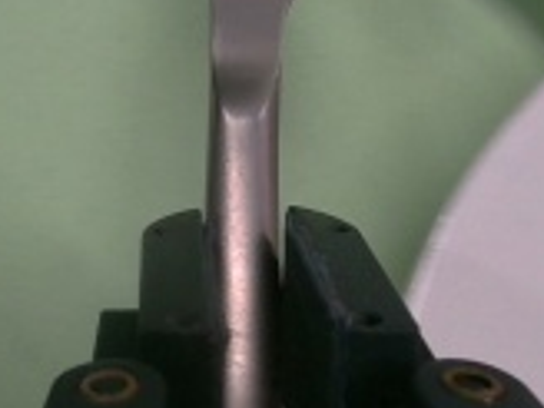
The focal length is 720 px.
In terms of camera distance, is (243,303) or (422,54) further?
(422,54)

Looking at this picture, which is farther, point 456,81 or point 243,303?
point 456,81

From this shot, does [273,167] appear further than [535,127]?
No

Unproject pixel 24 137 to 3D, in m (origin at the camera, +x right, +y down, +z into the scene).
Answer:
(-0.059, -0.016, 0.166)

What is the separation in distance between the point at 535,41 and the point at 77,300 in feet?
0.39

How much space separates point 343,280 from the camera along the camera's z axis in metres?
0.09

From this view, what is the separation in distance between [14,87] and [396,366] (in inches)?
5.05

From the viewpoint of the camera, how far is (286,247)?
9.5 centimetres

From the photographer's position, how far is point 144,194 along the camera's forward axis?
164 millimetres

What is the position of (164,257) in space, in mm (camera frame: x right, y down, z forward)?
(-14, 7, 90)

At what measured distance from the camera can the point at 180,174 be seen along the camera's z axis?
0.17 metres

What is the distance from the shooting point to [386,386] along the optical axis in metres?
0.08

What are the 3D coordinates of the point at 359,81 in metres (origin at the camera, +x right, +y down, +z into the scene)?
(0.020, -0.028, 0.172)

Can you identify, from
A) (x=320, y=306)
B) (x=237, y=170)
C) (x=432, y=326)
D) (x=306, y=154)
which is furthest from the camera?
(x=306, y=154)

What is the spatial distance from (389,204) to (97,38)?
0.08 meters

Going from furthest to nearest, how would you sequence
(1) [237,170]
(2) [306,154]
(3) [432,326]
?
(2) [306,154], (3) [432,326], (1) [237,170]

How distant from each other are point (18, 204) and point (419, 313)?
0.09 m

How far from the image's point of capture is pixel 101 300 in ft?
0.51

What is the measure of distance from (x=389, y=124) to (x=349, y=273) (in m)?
0.09

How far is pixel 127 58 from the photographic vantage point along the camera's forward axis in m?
0.17

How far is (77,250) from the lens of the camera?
15.9 cm

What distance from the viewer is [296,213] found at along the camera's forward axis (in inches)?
4.09
